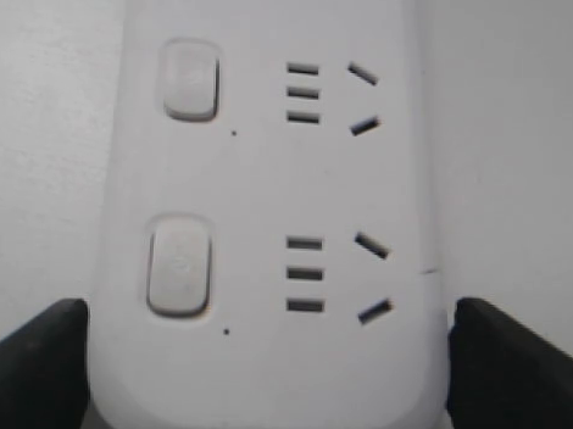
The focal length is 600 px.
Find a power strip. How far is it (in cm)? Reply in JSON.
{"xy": [271, 316], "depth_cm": 11.6}
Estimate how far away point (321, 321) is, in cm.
11.7
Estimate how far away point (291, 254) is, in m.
0.121
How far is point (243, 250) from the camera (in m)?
0.120
